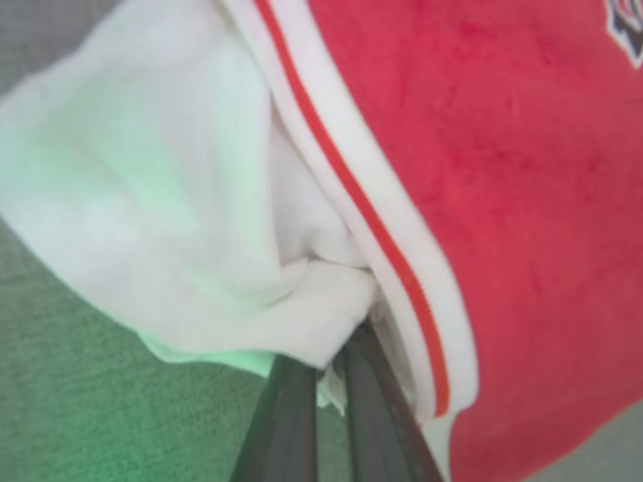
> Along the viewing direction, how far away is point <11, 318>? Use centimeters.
About 7 centimeters from the camera.
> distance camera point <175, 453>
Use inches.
Somewhere near 3 inches.
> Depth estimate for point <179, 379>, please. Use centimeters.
8 centimeters from the camera.
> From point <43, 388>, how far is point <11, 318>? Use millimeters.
Best guess: 18 millimeters.
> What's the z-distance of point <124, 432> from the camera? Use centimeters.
Roughly 8 centimeters from the viewpoint.
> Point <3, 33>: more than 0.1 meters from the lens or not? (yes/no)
No.
